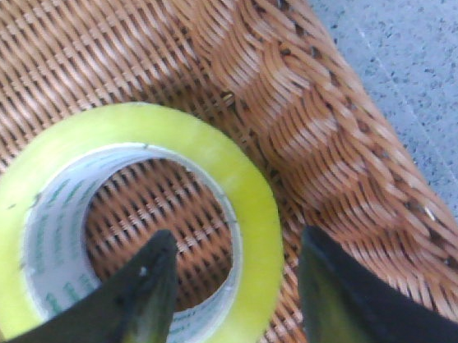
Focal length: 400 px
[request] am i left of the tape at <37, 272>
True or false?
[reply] false
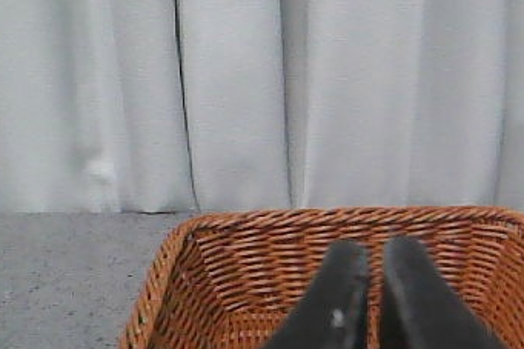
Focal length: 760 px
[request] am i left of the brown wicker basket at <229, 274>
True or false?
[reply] false
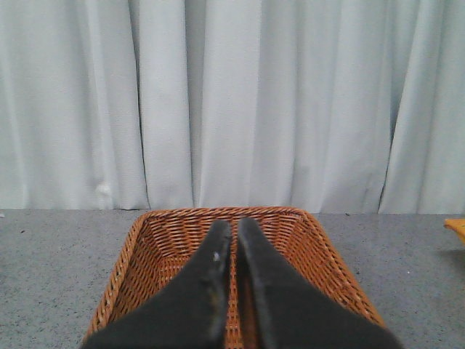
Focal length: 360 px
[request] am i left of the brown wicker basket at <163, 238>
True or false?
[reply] false
